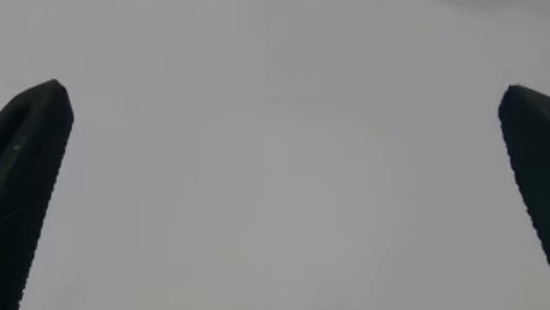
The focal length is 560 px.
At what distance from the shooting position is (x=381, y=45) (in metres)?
0.391

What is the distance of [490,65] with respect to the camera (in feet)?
1.288

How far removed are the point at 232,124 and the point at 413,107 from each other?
0.381 ft

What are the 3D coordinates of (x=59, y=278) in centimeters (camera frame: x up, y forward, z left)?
(-5.3, 23.8, 9.4)

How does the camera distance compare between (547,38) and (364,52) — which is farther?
(547,38)

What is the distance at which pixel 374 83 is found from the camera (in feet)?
1.184

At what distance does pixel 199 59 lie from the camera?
1.158 feet

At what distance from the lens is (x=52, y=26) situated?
356 millimetres

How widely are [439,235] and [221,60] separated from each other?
169mm

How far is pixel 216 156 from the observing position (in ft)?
0.980

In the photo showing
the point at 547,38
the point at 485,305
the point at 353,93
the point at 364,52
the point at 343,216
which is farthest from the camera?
the point at 547,38

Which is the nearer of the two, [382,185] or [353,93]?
[382,185]

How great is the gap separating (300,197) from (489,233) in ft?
0.319

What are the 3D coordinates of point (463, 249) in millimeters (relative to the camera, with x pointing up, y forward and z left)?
(-46, 281, -92)

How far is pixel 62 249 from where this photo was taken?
0.247 m

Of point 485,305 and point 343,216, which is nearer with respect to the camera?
point 485,305

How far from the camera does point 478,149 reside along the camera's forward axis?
0.331m

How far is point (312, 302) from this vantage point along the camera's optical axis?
0.250 m

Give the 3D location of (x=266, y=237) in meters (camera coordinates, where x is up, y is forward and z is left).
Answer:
(-0.039, 0.269, 0.004)

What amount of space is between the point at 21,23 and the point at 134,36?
7.5 cm

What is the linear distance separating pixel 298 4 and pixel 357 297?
0.239m

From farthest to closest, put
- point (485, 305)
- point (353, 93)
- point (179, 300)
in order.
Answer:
point (353, 93), point (485, 305), point (179, 300)

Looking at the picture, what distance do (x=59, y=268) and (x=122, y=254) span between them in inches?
1.09
